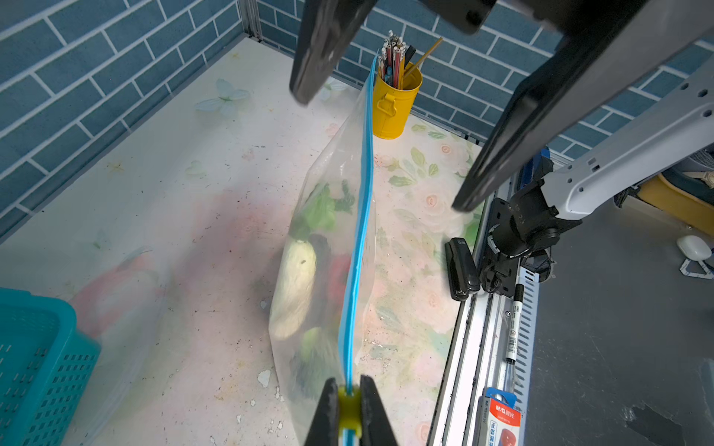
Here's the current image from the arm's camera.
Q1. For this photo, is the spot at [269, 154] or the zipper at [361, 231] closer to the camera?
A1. the zipper at [361, 231]

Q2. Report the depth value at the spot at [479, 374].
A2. 405 millimetres

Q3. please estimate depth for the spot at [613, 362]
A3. 442 millimetres

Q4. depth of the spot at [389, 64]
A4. 450 millimetres

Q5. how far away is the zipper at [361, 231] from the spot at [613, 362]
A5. 615 millimetres

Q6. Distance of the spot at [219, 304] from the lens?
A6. 395 millimetres

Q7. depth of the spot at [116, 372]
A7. 344 millimetres

